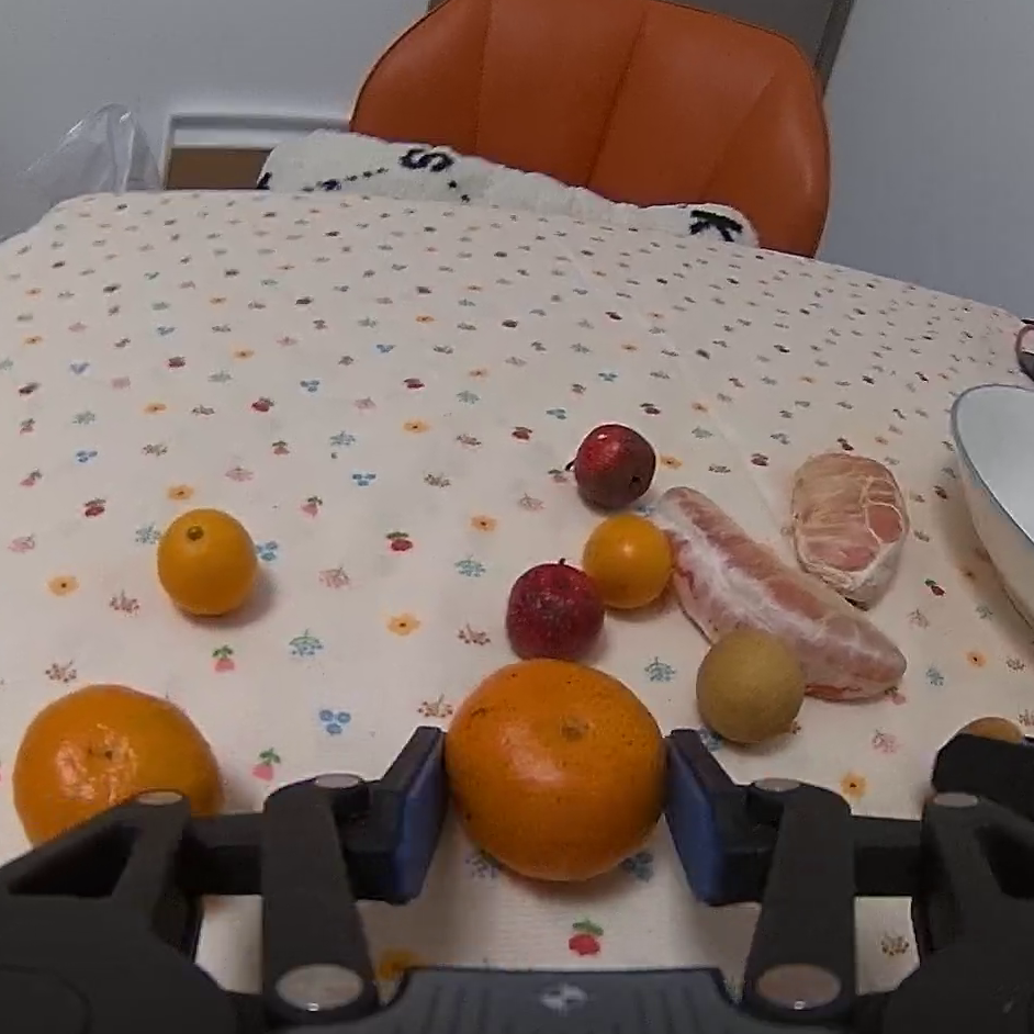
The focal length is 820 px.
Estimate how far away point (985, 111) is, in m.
1.153
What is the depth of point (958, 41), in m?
1.180
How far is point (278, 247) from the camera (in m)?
0.368
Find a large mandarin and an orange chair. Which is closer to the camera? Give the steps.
Large mandarin: at (558, 771), depth ≈ 13.3 cm
Orange chair: at (600, 85), depth ≈ 75.5 cm
Compare the depths: 13.3 < 75.5
Answer: large mandarin
